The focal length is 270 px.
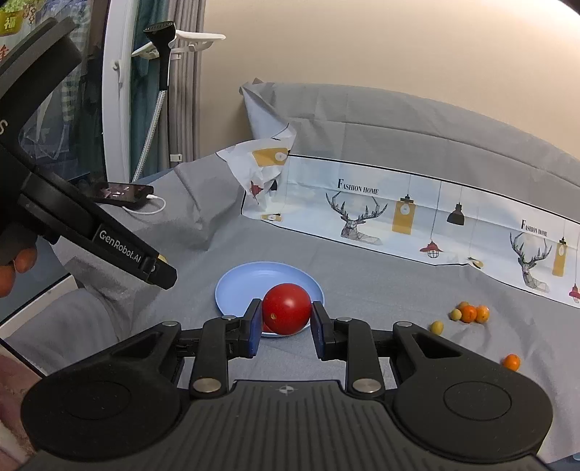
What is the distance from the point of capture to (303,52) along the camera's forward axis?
0.83m

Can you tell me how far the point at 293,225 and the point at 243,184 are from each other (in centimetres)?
18.1

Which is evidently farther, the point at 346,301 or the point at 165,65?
the point at 165,65

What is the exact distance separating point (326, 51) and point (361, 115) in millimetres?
333

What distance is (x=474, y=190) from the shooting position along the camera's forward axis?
0.64 meters

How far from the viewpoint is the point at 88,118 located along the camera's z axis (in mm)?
1381

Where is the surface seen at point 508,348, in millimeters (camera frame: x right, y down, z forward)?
(436, 209, 373)

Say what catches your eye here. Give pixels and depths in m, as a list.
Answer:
- tomato [286, 308]: 0.129 m

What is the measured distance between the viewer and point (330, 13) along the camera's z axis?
28.56 inches

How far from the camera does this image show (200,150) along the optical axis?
1.19 metres

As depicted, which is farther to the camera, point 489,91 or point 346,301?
point 489,91

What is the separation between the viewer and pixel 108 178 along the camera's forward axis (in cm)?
103.4

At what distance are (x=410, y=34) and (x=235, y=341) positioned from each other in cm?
103.6

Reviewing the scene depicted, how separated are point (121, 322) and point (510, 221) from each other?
984mm

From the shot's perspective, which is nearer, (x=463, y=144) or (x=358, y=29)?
(x=463, y=144)

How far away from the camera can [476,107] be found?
0.67m

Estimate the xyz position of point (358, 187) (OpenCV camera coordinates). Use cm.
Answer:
(21.1, -16.4, 78.1)

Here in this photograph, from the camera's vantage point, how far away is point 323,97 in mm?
750
